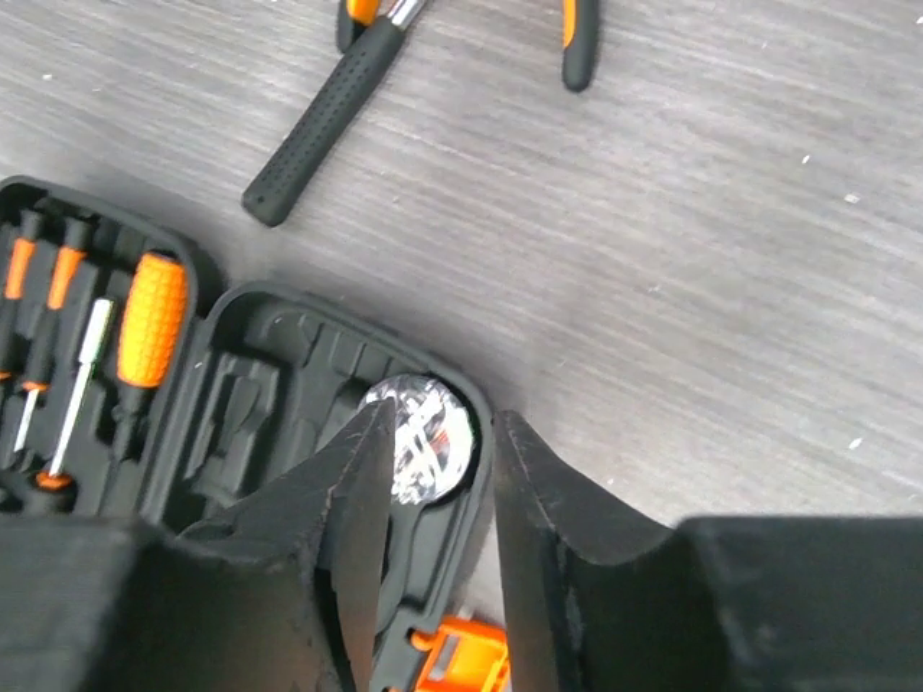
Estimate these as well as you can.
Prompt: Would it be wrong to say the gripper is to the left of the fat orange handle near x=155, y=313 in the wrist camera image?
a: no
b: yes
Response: b

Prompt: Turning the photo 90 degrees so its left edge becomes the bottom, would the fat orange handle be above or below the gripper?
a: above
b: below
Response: b

